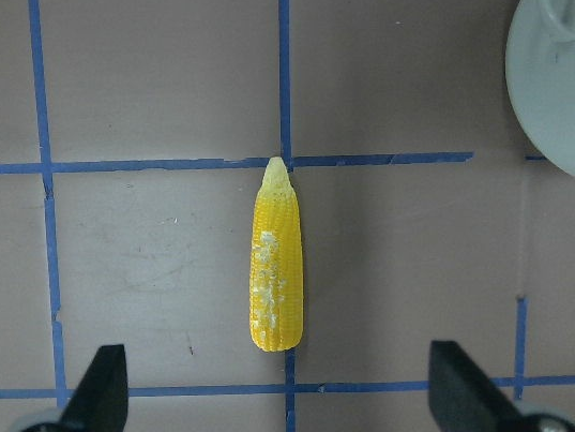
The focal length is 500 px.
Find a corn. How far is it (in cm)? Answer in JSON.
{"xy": [276, 276], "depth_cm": 47.5}
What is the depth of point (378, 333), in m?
0.512
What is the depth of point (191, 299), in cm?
50.7
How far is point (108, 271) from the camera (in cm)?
50.2
